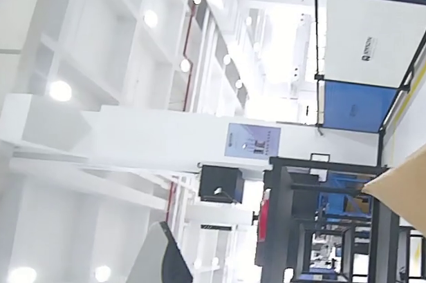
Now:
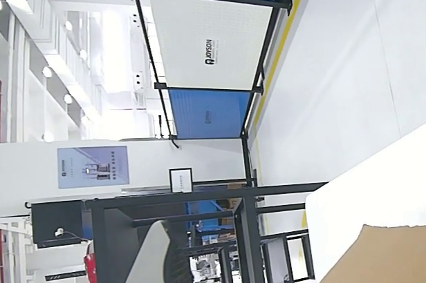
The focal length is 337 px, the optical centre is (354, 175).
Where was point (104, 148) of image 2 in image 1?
[263, 127]
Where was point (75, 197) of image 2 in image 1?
[235, 165]
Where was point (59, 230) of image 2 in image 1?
[217, 190]
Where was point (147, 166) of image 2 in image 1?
[294, 147]
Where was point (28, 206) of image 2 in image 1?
[200, 165]
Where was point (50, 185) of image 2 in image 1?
[218, 152]
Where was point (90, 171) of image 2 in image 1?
[249, 145]
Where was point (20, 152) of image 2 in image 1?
[200, 121]
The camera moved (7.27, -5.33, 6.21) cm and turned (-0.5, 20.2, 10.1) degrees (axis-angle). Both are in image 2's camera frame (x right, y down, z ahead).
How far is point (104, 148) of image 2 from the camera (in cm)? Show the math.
Same point in image 1: (263, 127)
Lens distortion: too large to triangulate
Estimated depth ≈ 354.8 cm
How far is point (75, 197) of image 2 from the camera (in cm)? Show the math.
Same point in image 1: (235, 165)
Lens distortion: too large to triangulate
Estimated depth ≈ 342.1 cm
